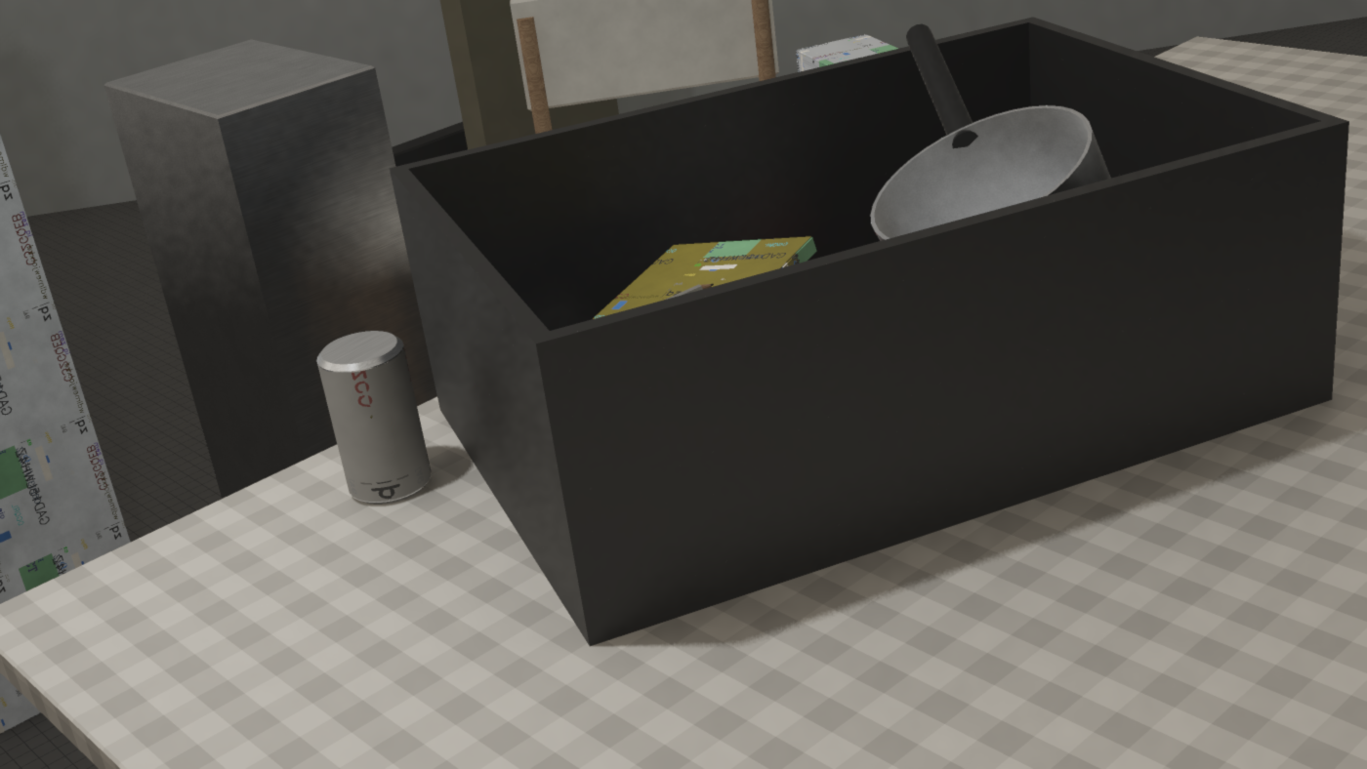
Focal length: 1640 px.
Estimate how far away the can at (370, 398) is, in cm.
126.3
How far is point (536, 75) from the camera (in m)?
2.660
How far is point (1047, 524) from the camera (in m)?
1.134
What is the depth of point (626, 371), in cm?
100.2
